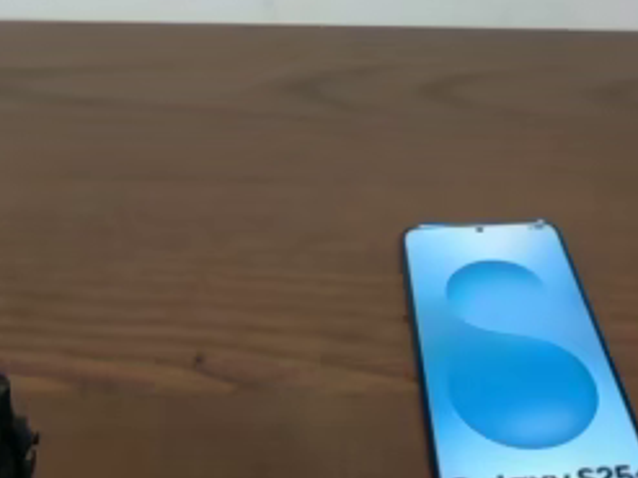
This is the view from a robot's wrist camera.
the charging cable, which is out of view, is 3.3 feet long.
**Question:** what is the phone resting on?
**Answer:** the phone is lying on a brown wooden surface.

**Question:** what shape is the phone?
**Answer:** a rectangle with rounded corners

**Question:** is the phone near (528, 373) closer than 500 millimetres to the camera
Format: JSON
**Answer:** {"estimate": true}

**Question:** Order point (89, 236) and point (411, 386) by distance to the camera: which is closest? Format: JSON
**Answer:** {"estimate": "point (411, 386)"}

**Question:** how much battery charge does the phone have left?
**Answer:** i can't tell the phone's battery level from this photo.

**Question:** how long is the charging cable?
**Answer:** the charging cable is 3.3 feet long.

